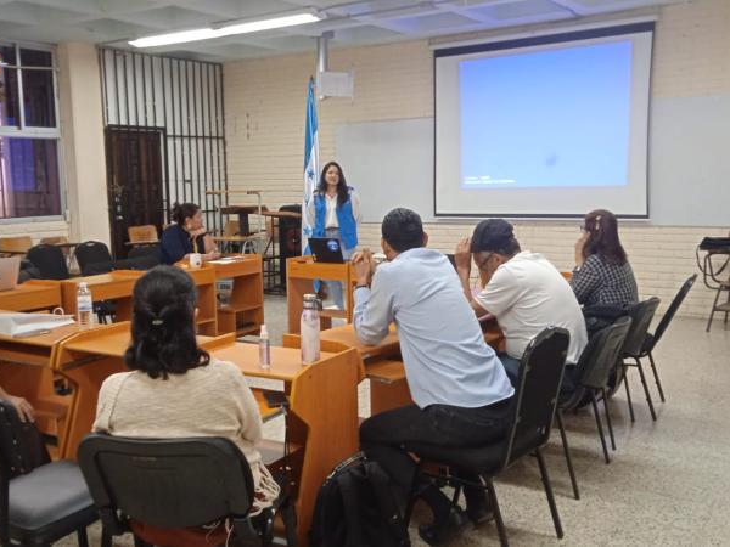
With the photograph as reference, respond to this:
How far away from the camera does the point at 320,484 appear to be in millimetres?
2701

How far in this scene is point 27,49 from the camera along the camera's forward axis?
8.23 m

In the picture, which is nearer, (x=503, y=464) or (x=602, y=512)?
(x=503, y=464)

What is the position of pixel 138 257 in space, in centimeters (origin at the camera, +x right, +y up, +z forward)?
(-186, 13, 616)

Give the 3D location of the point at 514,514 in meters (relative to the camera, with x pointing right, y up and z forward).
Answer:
(0.61, -1.00, 3.13)

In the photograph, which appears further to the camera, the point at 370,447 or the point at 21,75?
the point at 21,75

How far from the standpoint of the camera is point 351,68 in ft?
30.1

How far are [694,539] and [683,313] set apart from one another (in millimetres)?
4888

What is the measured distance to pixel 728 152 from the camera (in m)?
7.02

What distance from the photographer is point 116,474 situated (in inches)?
76.4

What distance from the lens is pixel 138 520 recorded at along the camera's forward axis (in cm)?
203

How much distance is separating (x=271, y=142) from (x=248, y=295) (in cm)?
414

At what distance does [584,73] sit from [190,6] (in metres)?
3.88

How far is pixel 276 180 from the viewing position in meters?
9.90

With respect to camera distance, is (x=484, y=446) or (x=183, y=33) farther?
(x=183, y=33)

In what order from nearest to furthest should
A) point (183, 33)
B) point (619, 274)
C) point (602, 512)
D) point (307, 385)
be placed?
point (307, 385)
point (602, 512)
point (619, 274)
point (183, 33)

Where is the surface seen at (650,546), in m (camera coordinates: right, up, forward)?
(1.07, -1.02, 2.85)

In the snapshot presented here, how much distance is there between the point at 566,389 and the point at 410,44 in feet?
20.3

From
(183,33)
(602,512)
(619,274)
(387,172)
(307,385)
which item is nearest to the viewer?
(307,385)

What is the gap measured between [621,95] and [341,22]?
2.86 meters

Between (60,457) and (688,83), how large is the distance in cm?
639

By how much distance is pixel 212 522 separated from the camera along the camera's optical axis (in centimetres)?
201

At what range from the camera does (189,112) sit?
9.86 metres
